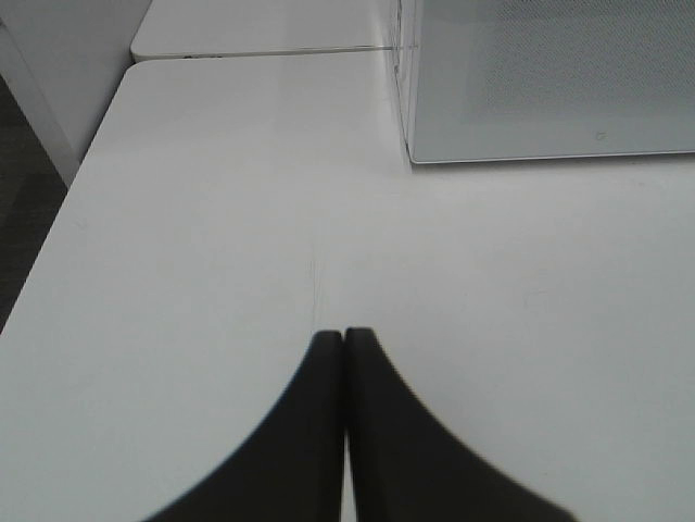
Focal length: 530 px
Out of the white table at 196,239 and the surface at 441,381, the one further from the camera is the white table at 196,239.
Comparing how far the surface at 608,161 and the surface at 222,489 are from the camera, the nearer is the surface at 222,489.
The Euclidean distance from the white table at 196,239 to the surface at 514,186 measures two hundred ninety-nine millimetres.
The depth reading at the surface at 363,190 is five hundred sixteen millimetres.
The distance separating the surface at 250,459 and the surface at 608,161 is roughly five hundred thirty-three millimetres.
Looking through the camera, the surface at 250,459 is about seventy-two millimetres away.
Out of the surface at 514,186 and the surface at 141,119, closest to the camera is the surface at 514,186.
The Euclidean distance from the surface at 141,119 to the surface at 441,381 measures four hundred fifty-two millimetres.
